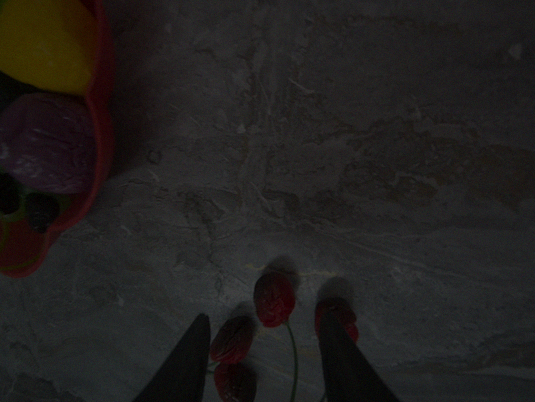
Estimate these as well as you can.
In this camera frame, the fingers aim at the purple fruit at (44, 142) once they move up.
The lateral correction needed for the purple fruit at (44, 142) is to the left.
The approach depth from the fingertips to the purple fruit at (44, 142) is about 6.5 centimetres.
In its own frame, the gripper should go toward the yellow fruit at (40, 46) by 11.4 centimetres to the left and 10.1 centimetres up.
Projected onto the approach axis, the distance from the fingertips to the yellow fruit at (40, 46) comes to 7.7 centimetres.
